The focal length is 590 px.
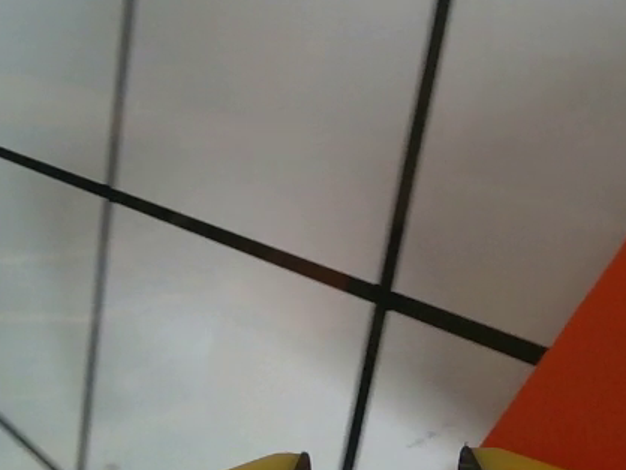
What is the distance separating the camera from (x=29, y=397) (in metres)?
0.220

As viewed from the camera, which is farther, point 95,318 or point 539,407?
point 95,318

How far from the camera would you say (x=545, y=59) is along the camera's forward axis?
0.097m

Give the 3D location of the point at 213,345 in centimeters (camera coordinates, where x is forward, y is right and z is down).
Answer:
(15.3, -2.5, 2.8)

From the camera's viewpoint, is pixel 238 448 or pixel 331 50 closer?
pixel 331 50

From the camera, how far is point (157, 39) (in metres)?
0.165

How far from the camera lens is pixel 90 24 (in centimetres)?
18.6

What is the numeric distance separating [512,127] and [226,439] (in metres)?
0.104

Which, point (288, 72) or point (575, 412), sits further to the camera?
point (288, 72)

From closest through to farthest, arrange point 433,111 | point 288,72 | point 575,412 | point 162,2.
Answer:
point 575,412 → point 433,111 → point 288,72 → point 162,2

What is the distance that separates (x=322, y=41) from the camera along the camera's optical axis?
0.128 meters

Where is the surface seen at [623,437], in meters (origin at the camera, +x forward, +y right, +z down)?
(0.081, 0.045, 0.030)

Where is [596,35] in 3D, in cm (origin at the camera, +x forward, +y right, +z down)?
(9.1, 4.5, -3.2)

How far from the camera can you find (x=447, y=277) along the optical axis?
0.109 meters

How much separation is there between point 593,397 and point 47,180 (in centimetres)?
18.3

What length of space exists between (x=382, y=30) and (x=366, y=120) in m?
0.018

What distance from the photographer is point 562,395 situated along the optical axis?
0.086m

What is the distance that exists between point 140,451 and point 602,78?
15.6cm

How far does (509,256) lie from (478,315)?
1.2cm

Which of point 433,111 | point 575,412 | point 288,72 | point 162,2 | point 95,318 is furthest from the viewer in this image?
point 95,318

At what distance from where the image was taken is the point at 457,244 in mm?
108

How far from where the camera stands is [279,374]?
5.45 inches
